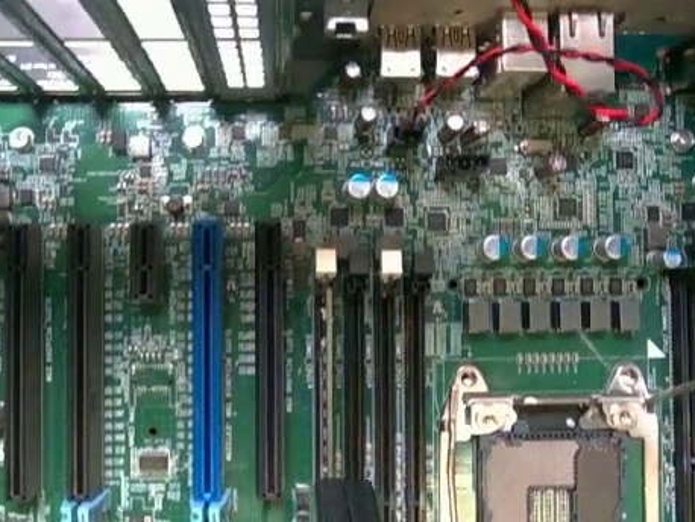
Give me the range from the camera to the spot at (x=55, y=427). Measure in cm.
I'd estimate 19.1 centimetres.
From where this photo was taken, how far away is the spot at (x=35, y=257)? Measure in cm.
I'd estimate 19.2 centimetres.
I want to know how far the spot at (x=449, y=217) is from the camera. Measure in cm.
Somewhere near 21.1 centimetres.
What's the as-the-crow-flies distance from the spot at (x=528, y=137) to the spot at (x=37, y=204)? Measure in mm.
About 172 millimetres.
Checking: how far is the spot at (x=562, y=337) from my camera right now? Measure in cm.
Estimated at 21.3 centimetres.
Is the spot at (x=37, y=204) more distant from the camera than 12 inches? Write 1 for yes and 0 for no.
0
